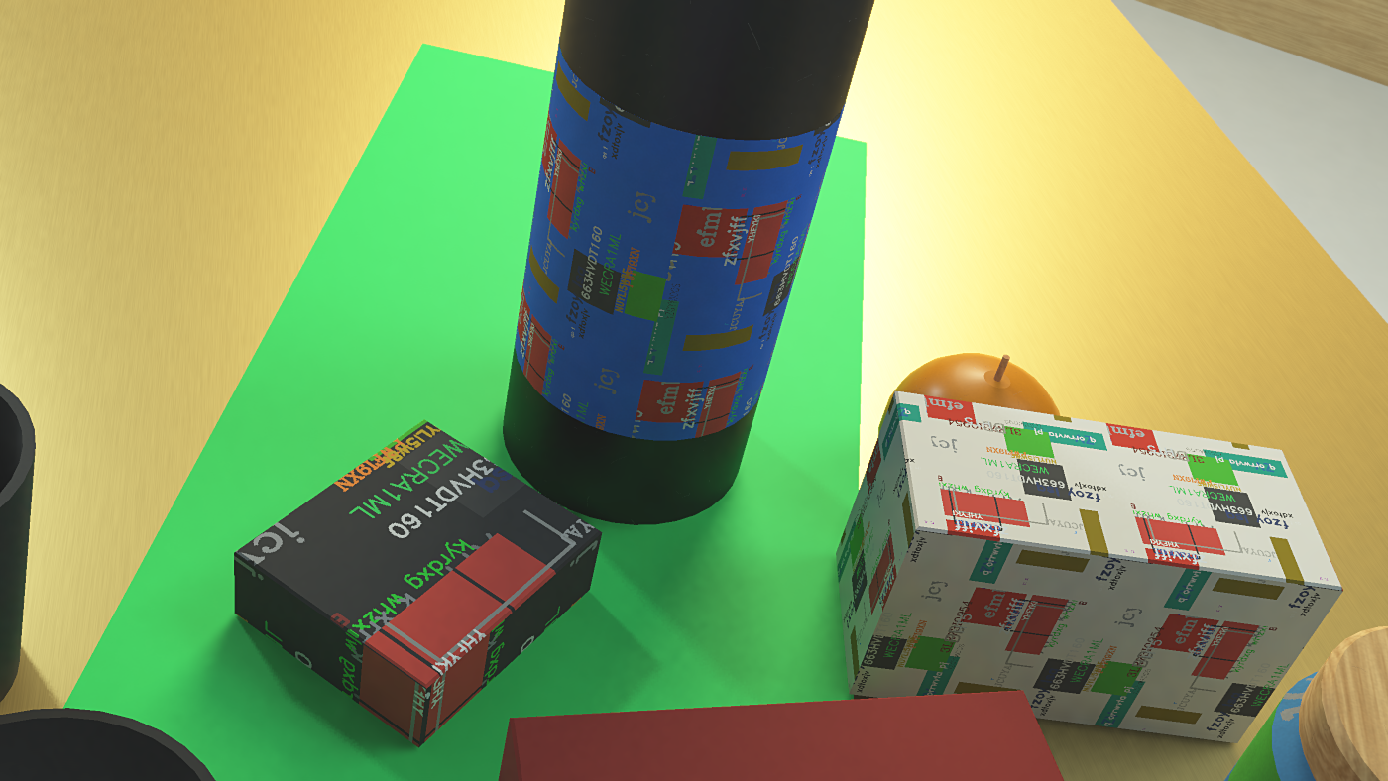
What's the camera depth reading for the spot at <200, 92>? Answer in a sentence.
I'd say 67.0 centimetres.
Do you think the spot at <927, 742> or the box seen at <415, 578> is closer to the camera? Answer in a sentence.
The spot at <927, 742> is closer.
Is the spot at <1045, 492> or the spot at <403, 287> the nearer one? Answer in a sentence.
That would be the spot at <1045, 492>.
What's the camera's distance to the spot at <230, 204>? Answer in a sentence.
That's 61.2 centimetres.
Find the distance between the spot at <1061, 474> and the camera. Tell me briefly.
Roughly 45.9 centimetres from the viewpoint.
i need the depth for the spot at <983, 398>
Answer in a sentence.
I'd say 51.0 centimetres.
